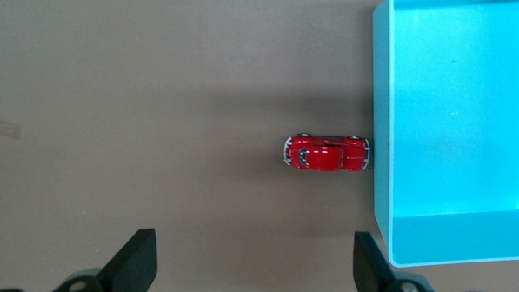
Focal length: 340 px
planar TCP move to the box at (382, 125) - Right 13.6 centimetres and up 2.2 centimetres
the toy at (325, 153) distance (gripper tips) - 27.4 centimetres
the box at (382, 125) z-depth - 40.4 centimetres
